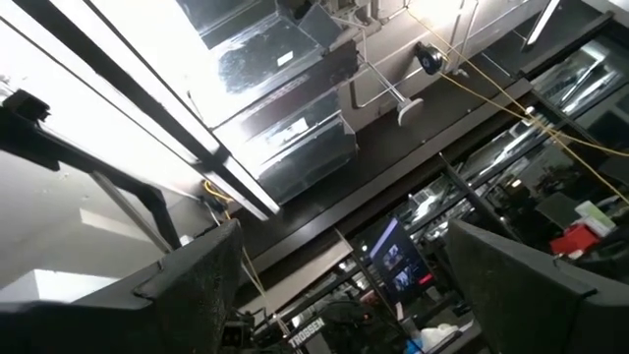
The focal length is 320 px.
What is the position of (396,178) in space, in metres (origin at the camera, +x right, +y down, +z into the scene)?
(0.838, 0.013, 3.501)

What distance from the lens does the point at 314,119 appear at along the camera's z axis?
288.4 centimetres

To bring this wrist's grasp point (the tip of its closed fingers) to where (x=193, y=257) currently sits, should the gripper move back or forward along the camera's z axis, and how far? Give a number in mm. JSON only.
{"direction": "back", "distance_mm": 33}

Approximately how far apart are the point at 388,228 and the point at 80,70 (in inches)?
51.63

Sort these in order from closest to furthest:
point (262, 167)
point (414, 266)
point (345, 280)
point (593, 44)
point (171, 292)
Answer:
point (171, 292), point (414, 266), point (262, 167), point (345, 280), point (593, 44)

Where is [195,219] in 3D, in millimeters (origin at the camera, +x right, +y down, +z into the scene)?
(-1493, 506, 3779)

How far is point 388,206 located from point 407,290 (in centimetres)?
212.2

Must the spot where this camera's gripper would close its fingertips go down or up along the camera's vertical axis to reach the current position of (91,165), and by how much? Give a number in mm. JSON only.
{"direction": "up", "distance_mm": 47}

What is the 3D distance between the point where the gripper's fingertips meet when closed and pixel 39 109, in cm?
75.8

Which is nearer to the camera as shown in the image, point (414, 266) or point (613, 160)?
point (414, 266)

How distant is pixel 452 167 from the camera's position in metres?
3.508

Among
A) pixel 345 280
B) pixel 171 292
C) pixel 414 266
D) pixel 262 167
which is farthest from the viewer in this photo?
pixel 345 280

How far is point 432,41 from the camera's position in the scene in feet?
11.040

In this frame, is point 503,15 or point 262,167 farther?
point 503,15

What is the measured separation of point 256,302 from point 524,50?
3.902 m

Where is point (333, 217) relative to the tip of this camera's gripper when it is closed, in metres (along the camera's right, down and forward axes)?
(0.137, 0.427, 3.406)

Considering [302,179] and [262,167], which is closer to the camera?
[262,167]

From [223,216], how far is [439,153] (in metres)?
2.556

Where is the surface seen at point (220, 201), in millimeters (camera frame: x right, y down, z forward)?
(-1130, 269, 3604)

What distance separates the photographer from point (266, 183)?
11.057 feet

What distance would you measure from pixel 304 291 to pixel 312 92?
221.8 centimetres

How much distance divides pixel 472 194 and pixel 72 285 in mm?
4059

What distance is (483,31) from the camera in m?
3.612

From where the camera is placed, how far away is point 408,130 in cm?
367.4

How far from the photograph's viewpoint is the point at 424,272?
128.9 cm

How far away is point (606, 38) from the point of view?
3.938 metres

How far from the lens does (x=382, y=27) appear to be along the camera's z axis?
279.3 cm
